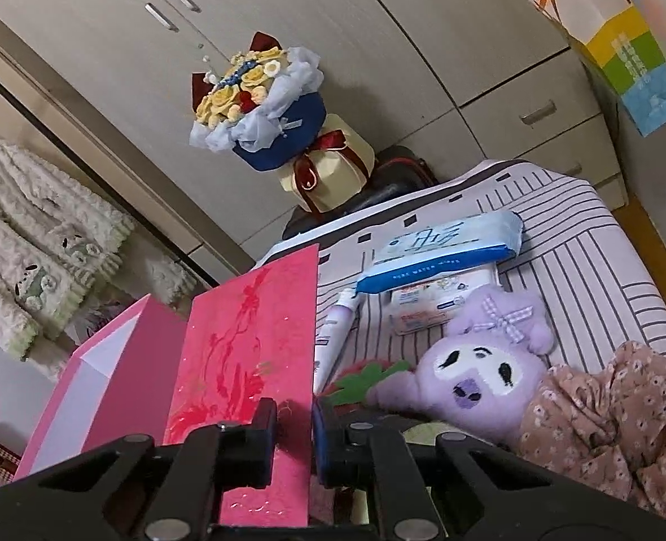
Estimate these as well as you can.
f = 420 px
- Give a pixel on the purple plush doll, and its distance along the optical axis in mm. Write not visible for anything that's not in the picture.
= x=478, y=369, 205 mm
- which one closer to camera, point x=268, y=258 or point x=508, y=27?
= point x=268, y=258
